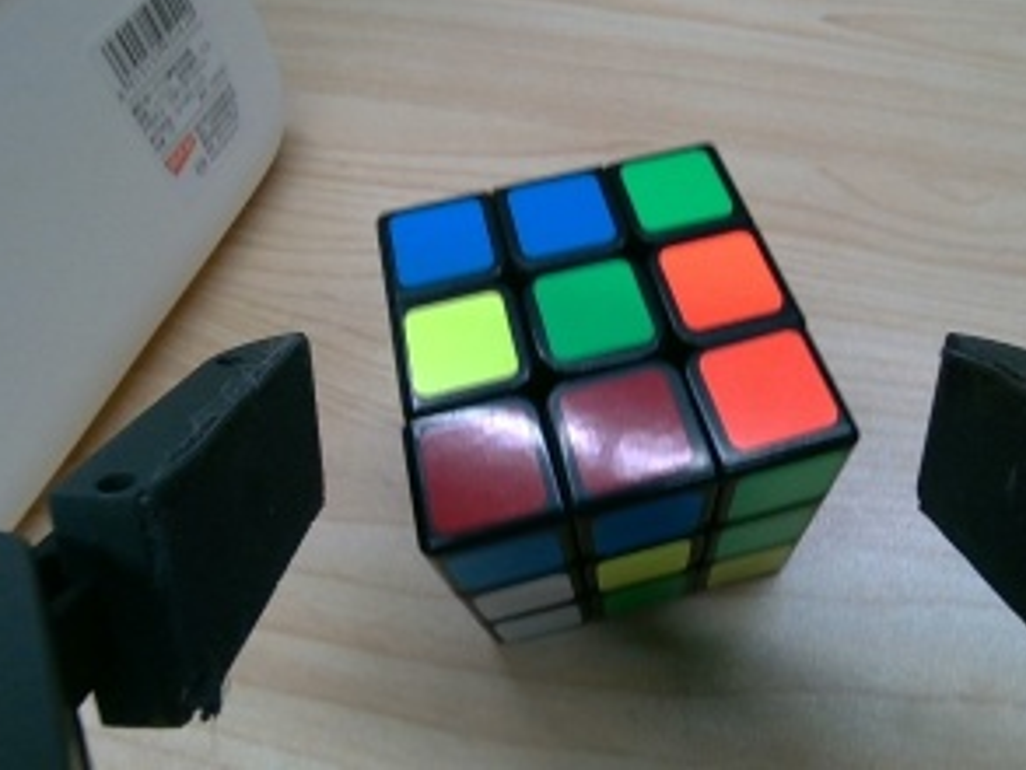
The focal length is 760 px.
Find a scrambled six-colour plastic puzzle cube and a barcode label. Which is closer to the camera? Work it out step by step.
Scrambled six-colour plastic puzzle cube: pixel (614, 386), depth ≈ 9.9 cm
Barcode label: pixel (169, 78), depth ≈ 15.1 cm
Compare the depths: 9.9 < 15.1
Closer: scrambled six-colour plastic puzzle cube
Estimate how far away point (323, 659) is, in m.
0.138
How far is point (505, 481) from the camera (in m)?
0.093
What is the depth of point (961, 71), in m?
0.208
